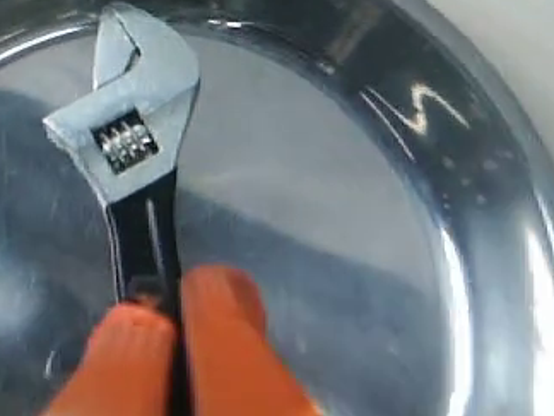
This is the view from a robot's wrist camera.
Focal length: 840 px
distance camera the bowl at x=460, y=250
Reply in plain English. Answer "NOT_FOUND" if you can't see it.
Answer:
257 millimeters, roughly.
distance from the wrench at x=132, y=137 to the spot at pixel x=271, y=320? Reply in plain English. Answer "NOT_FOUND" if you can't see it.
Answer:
Around 69 millimeters.
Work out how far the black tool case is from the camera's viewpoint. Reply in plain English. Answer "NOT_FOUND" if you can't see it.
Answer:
NOT_FOUND
